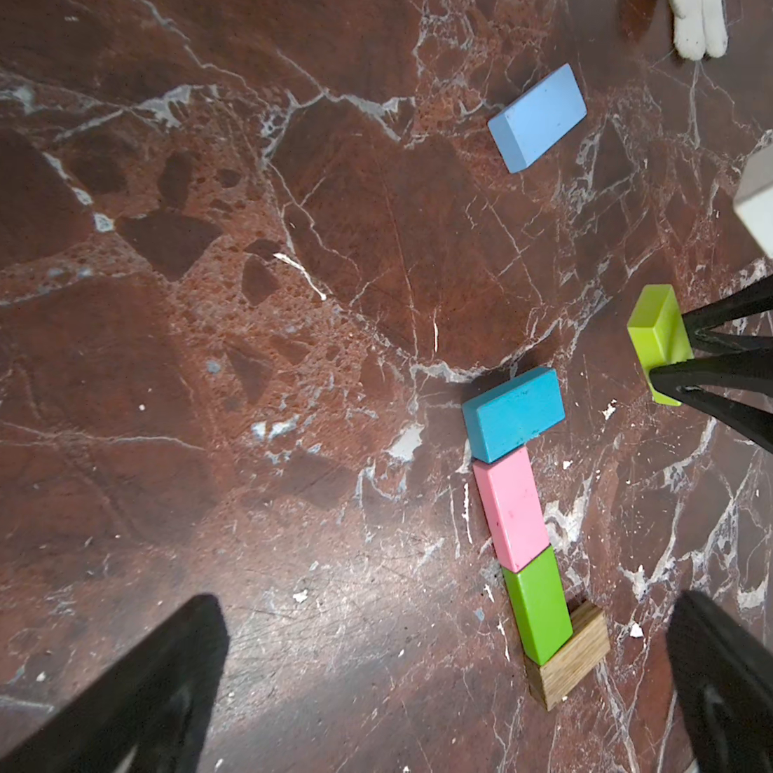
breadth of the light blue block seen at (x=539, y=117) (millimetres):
30
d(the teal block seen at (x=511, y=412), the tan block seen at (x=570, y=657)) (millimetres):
154
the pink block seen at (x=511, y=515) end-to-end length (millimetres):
61
